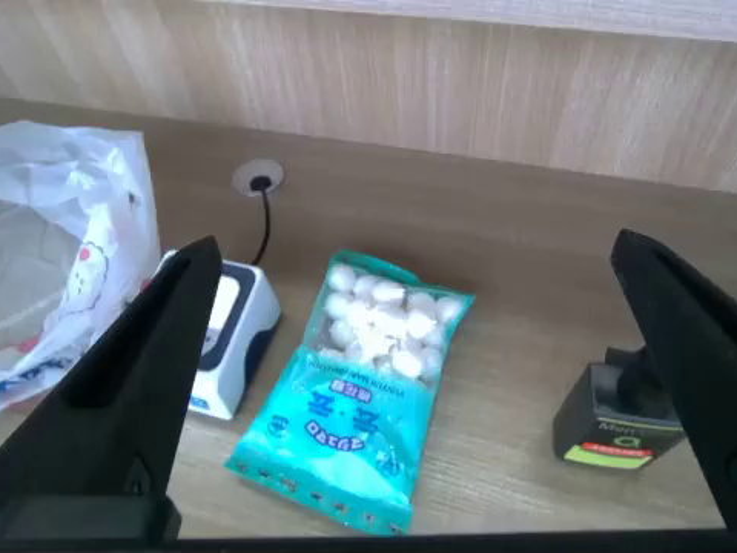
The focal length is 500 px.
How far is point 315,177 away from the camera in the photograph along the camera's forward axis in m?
0.576

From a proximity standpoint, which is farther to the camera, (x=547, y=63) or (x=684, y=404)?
(x=547, y=63)

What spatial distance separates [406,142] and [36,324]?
41.3 centimetres

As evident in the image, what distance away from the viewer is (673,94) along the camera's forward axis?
1.498 feet

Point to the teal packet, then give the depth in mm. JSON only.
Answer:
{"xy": [353, 383], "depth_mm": 374}

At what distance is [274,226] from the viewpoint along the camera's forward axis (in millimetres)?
531

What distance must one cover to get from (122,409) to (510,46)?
1.556ft

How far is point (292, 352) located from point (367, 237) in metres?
0.149

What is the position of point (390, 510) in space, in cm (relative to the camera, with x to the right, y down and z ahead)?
(1.5, 15.9, 34.0)

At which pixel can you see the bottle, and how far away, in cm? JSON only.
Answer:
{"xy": [621, 423], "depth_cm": 29.7}

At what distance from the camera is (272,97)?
22.05 inches

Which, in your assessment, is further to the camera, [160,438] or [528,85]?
[528,85]

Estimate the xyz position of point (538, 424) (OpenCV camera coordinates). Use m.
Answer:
(0.134, 0.117, 0.395)

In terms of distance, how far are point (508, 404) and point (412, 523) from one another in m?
0.120

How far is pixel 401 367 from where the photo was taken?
0.384 m

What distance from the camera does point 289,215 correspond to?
541mm

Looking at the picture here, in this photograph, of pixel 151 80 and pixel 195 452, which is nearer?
pixel 195 452

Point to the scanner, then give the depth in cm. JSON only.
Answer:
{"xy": [228, 338], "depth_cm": 37.7}

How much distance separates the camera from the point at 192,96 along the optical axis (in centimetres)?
59.2

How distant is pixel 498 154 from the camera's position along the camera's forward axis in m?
0.557
